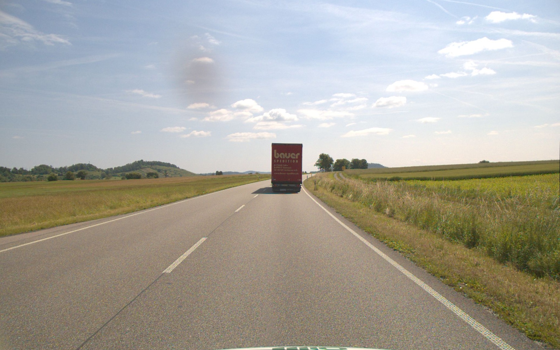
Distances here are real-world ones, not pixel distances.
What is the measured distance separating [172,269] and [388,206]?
1372 centimetres

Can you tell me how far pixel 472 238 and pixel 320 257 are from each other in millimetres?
4052

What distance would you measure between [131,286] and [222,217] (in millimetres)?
10327

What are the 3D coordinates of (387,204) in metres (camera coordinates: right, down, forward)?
(4.37, 1.30, 19.96)

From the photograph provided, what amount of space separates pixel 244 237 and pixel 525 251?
6018 millimetres

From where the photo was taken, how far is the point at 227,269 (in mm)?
7548

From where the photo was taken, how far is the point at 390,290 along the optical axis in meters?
6.39

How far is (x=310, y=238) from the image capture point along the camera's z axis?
1129 centimetres

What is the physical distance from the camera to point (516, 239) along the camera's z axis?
29.3 feet

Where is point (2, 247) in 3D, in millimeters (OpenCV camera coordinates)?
(-5999, 1532, 10020)

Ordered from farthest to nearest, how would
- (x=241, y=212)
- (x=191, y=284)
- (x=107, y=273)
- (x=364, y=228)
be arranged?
(x=241, y=212), (x=364, y=228), (x=107, y=273), (x=191, y=284)

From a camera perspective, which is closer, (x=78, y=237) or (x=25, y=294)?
(x=25, y=294)

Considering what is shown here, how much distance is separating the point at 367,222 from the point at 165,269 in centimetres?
844

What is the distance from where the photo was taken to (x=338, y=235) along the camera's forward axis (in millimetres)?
11964

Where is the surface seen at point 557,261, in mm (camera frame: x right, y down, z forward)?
(4387, 1364, 7560)

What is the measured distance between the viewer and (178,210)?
65.7 feet

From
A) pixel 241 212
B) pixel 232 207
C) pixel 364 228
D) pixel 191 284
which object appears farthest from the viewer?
pixel 232 207

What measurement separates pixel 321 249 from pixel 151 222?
740 cm

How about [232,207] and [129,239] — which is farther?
[232,207]

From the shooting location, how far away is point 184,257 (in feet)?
28.4

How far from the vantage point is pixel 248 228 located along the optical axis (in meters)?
13.2

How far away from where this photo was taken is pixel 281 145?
126ft
